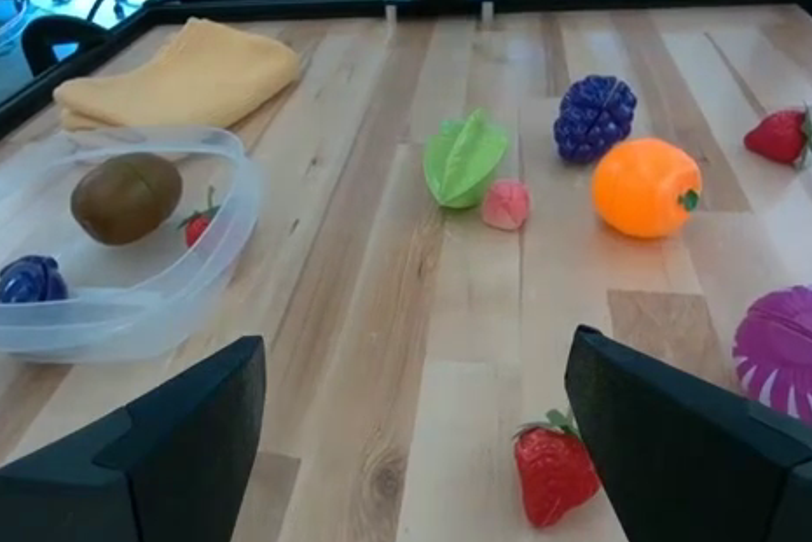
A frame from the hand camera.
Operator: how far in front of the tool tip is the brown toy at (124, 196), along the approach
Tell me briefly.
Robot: 21.7 centimeters more.
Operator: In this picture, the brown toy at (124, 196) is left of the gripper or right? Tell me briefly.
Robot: The brown toy at (124, 196)? left.
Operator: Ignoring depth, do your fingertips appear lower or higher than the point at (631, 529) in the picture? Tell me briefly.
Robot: The fingertips are higher in the picture.
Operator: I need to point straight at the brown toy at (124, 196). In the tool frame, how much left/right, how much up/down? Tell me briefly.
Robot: Shift 14.5 centimeters to the left and 2.0 centimeters down.
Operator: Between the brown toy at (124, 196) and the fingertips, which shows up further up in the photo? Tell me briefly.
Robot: The brown toy at (124, 196) is further up in the photo.
